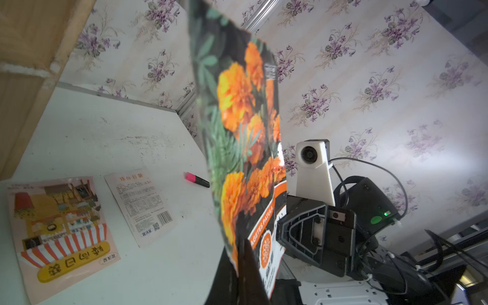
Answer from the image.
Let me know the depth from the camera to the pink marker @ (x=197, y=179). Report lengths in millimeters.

Depth: 612 millimeters.

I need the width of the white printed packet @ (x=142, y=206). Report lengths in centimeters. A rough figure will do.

I'd estimate 10 centimeters.

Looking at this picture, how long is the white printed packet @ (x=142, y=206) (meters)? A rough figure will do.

It comes to about 0.17 meters.

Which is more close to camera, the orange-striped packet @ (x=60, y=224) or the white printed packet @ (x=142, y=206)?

That would be the orange-striped packet.

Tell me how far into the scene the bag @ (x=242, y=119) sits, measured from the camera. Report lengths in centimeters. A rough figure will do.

About 8 centimeters.

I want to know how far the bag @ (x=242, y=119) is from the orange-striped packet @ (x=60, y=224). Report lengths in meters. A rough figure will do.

I'd say 0.39 meters.

